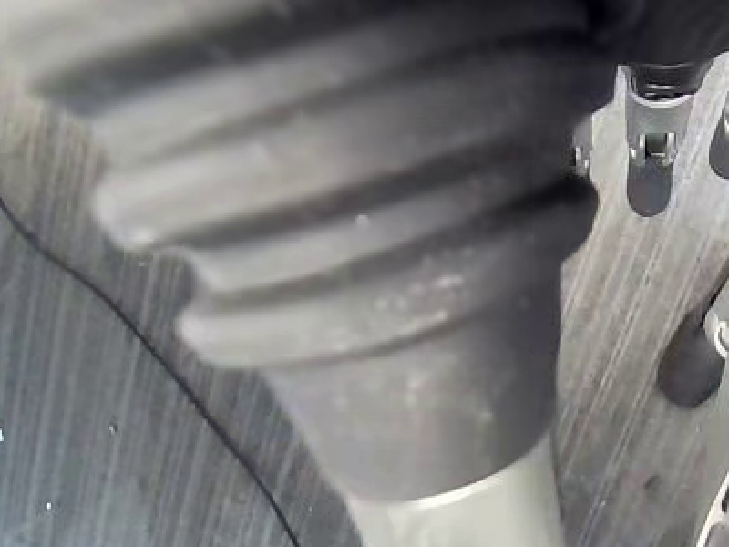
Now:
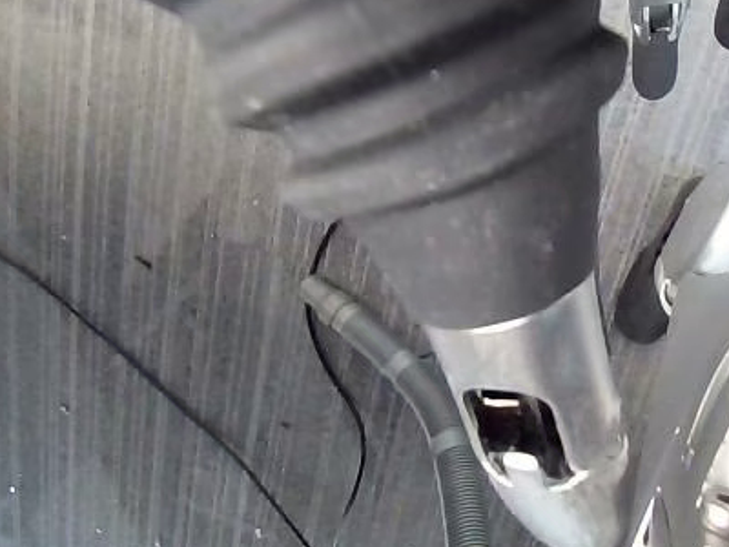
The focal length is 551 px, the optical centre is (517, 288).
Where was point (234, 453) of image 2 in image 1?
[265, 487]
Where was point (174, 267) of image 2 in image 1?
hidden
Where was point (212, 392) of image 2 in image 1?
[254, 424]
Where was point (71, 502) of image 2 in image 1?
[102, 523]
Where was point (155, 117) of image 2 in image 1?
hidden
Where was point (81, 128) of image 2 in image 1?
hidden
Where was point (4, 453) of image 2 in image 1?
[48, 467]
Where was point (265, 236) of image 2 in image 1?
hidden
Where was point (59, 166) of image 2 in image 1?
hidden
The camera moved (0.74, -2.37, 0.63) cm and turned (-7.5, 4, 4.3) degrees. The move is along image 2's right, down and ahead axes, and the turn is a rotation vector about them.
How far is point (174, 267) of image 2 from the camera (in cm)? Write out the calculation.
Match in image 1: hidden, so can't triangulate
Depth by eye ≈ 68.1 cm
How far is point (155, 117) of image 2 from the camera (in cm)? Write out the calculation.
Match in image 1: hidden, so can't triangulate
Depth by eye ≈ 63.0 cm
